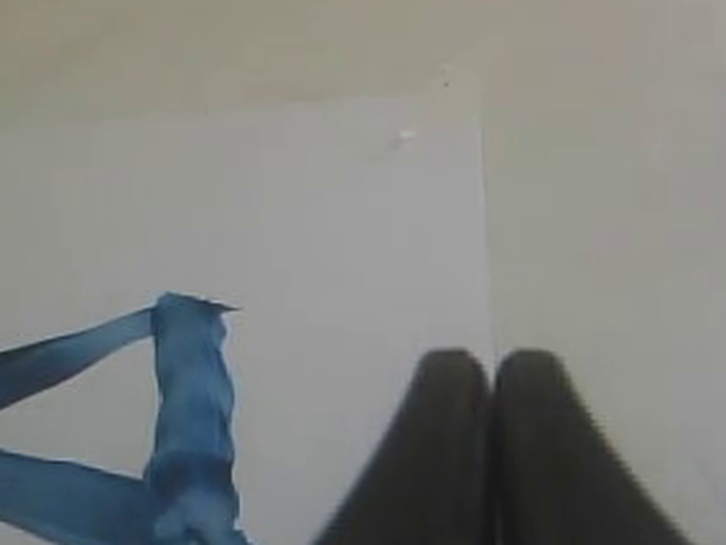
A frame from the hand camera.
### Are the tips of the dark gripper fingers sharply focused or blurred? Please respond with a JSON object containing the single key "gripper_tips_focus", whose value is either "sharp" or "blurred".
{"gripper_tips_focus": "blurred"}

### Work out how far the surface at (467, 11) is from the camera's viewpoint.
Approximately 46 centimeters

### How far does the white paper at (39, 220) lie from the point of view of this shot?
Approximately 41 centimeters

### Please tell me the depth of the hollow blue triangle at (75, 436) as seen from the camera.
Approximately 34 centimeters

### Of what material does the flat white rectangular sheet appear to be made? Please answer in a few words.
Apparently paper

### Is the surface at (217, 161) in excess of 30 centimeters from the lens? (Y/N)
Y

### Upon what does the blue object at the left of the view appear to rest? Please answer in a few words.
On the white sheet

